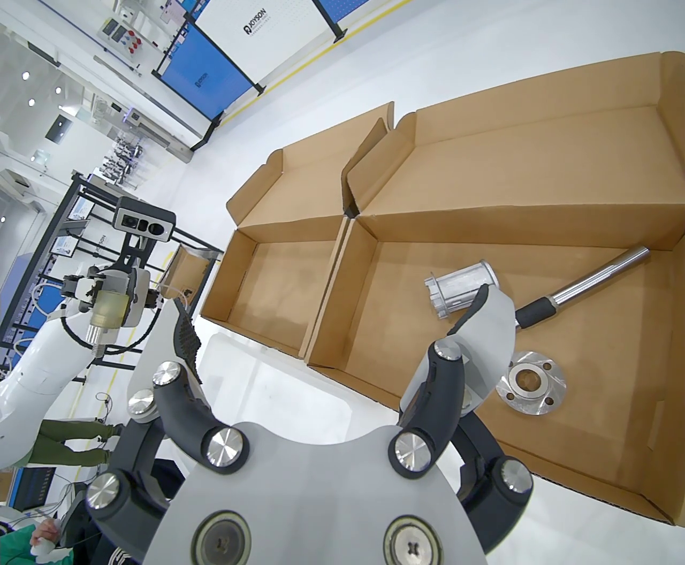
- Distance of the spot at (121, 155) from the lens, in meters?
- 4.01 m.
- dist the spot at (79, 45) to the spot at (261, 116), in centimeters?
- 210 cm.
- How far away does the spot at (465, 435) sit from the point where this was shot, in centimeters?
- 8 cm.
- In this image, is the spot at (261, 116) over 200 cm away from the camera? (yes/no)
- Yes.
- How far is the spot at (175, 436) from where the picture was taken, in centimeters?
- 6 cm.
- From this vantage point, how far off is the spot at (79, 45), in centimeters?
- 247 cm.
